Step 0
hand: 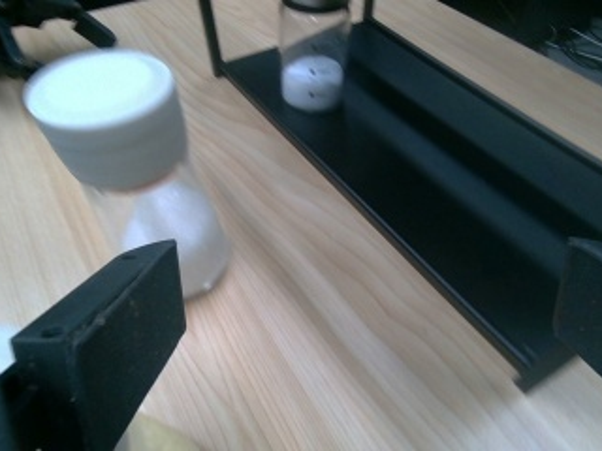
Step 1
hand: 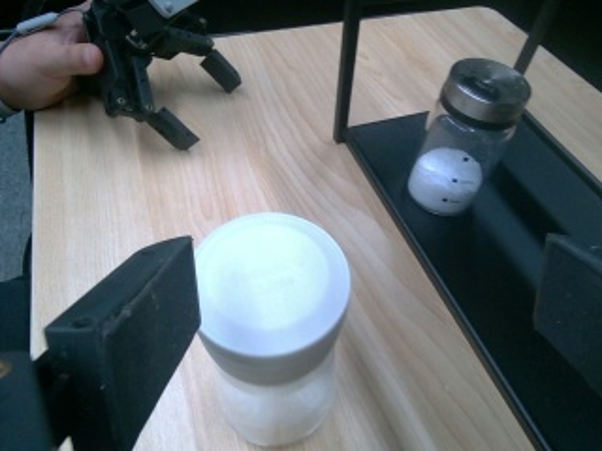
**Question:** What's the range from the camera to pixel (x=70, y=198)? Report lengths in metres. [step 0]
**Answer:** around 0.321 m

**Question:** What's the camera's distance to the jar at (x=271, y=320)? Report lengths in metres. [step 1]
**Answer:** around 0.130 m

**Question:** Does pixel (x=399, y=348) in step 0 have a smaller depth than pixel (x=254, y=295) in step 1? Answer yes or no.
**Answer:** no

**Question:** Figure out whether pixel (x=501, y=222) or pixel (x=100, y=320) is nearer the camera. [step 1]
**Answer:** pixel (x=100, y=320)

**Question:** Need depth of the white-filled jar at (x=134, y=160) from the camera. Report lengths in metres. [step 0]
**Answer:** around 0.172 m

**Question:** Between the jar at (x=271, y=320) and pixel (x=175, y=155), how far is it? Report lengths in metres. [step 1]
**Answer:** around 0.279 m

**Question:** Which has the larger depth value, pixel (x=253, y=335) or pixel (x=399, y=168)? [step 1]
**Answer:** pixel (x=399, y=168)

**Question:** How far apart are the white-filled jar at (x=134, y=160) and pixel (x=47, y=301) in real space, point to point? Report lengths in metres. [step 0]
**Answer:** around 0.149 m

